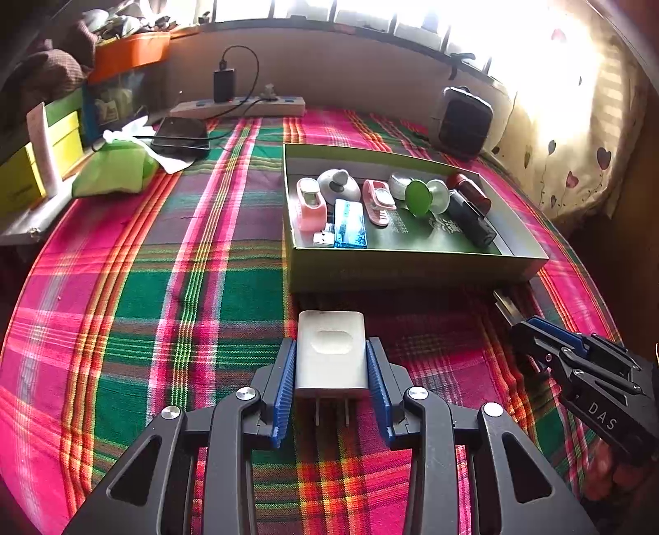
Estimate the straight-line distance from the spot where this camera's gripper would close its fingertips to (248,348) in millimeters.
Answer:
42

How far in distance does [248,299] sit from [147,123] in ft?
1.65

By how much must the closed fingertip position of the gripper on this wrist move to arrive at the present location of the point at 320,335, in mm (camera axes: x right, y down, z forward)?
(-4, -9, -17)

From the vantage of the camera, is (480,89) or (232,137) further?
(480,89)

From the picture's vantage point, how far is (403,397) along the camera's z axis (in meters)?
0.08

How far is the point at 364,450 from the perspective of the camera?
0.10 metres

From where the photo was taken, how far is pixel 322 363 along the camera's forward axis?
0.11 meters

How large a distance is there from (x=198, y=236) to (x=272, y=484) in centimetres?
16.6

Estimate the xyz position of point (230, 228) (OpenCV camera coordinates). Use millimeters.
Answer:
(-73, -38, 178)

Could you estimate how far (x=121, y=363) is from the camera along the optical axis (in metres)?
0.10

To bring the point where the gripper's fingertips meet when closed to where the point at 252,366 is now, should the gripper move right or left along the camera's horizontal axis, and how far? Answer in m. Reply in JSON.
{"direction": "left", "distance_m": 0.038}

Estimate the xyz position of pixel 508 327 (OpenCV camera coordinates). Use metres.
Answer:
(0.133, 0.035, 0.151)

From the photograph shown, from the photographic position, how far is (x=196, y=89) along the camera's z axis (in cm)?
41.7

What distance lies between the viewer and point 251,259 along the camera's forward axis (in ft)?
0.53

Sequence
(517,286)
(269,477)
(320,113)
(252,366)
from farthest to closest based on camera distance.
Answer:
(320,113)
(517,286)
(252,366)
(269,477)

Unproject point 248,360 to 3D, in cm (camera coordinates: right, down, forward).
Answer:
(-4.1, 4.1, 12.1)

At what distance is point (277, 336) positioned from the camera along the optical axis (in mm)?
133

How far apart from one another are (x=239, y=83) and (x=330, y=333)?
0.61 meters

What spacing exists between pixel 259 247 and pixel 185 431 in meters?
0.13

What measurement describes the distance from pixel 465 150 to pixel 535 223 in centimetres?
19.4

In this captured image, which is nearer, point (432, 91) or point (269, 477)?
point (269, 477)

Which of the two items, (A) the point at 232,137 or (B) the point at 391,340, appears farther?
(A) the point at 232,137

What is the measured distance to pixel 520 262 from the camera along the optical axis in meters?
0.17

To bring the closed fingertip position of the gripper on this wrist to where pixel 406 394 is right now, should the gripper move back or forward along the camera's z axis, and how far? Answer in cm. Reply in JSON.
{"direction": "back", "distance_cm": 5.4}

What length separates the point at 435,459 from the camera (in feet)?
0.16

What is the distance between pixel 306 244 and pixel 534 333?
17.0cm

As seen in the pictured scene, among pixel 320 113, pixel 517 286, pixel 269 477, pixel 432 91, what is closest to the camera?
pixel 269 477
